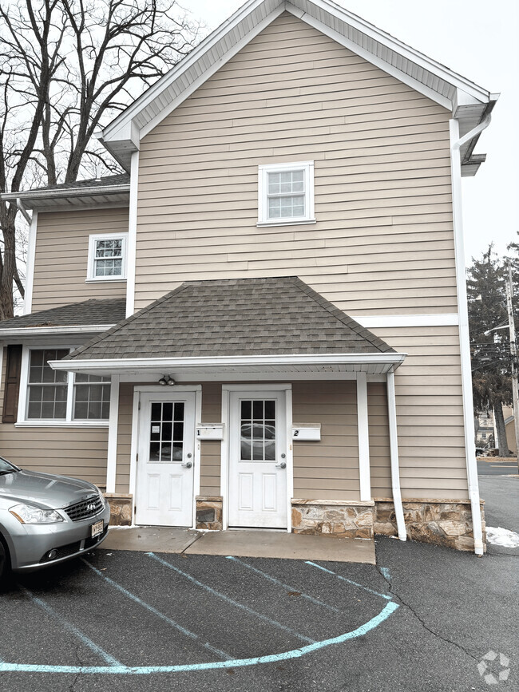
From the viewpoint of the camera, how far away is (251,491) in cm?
711

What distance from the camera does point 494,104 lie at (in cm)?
712

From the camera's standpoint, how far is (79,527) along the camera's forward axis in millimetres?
5039

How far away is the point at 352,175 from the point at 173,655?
6.97 metres

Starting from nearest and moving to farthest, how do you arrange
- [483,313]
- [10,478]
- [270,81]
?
[10,478]
[270,81]
[483,313]

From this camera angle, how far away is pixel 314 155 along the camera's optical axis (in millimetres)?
7938

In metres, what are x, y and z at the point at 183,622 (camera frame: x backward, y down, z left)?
(-4.21, 2.45, 0.67)

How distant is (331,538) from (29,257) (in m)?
8.54

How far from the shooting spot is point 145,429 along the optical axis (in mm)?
7543

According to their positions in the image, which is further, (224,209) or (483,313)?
(483,313)

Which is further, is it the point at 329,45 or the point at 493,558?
the point at 329,45

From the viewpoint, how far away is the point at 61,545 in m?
4.83

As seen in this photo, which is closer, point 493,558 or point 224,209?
point 493,558

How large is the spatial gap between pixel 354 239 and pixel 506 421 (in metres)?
43.4

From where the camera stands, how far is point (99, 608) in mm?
4465

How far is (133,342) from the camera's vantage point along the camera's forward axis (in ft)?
22.8

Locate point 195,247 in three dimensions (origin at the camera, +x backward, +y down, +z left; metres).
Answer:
(-8.13, -1.69, 1.10)

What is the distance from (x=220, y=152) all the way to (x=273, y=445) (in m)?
5.06

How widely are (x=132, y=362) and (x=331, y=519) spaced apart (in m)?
3.57

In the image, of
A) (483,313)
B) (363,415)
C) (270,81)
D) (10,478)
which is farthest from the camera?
(483,313)

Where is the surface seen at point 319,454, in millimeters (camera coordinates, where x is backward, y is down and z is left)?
(-7004, 1599, -887)

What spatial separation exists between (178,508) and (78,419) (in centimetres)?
280

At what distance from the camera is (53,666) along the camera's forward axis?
3.48m
